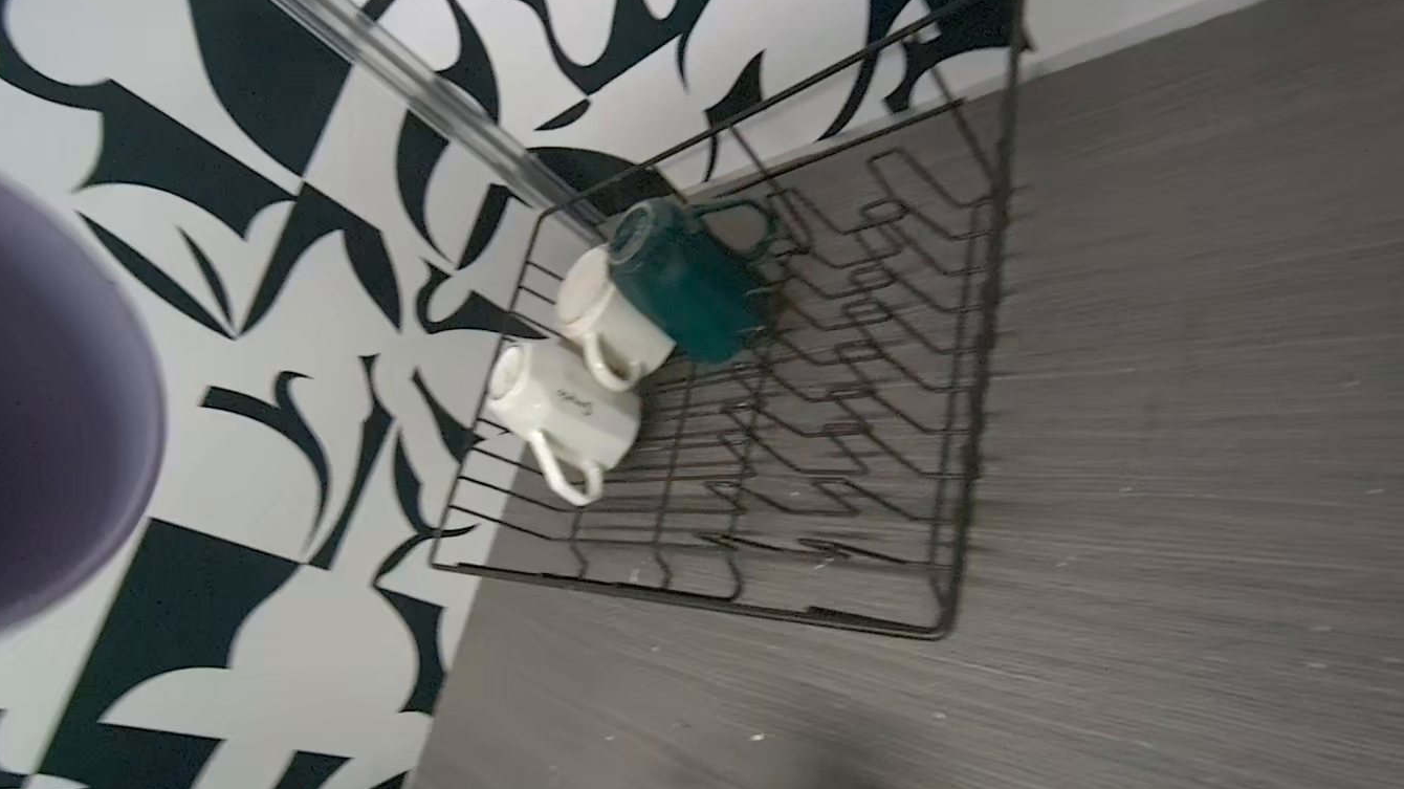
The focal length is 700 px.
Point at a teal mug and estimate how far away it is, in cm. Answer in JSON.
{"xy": [687, 296], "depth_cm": 49.8}
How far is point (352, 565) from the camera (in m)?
0.713
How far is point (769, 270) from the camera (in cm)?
60.2
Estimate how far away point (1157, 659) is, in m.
0.321
